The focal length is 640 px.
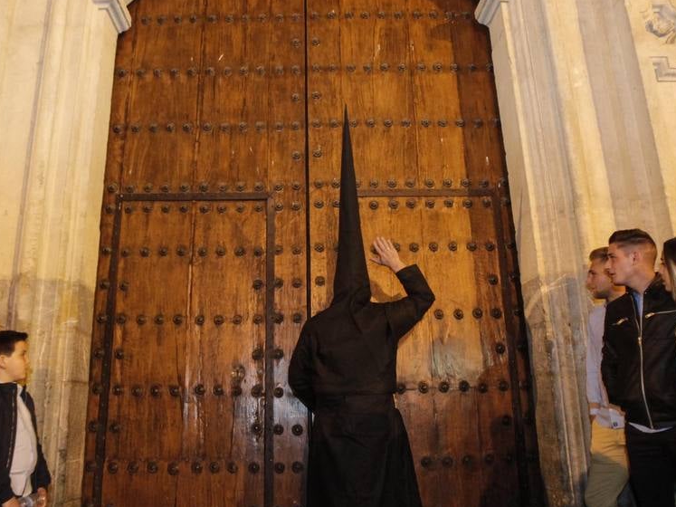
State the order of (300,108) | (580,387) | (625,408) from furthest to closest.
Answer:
(300,108), (580,387), (625,408)

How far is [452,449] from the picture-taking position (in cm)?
346

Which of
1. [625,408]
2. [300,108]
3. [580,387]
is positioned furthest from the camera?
[300,108]

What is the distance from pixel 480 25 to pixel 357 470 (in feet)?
9.73

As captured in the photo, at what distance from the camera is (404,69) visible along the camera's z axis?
161 inches

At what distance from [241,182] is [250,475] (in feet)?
5.42

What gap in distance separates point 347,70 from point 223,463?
2.46m

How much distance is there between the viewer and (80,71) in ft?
12.0

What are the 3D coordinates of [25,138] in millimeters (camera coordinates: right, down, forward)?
(-1744, -639, 3459)

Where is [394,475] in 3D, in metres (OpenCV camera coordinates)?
(0.23, 0.95, 2.79)

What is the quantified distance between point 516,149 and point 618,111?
57cm

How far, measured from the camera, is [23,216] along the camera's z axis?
3326 millimetres

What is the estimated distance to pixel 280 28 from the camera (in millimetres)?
4149

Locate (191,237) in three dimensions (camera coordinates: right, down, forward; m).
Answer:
(-0.86, -0.09, 3.69)

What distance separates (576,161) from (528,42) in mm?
851

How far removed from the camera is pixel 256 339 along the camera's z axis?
3.55 m

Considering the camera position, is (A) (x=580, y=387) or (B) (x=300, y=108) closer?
(A) (x=580, y=387)

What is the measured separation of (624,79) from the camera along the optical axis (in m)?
3.62

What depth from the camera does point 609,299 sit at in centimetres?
305

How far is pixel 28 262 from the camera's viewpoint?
3.24m

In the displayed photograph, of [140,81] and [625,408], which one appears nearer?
[625,408]

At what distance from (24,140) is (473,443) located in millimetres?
2949
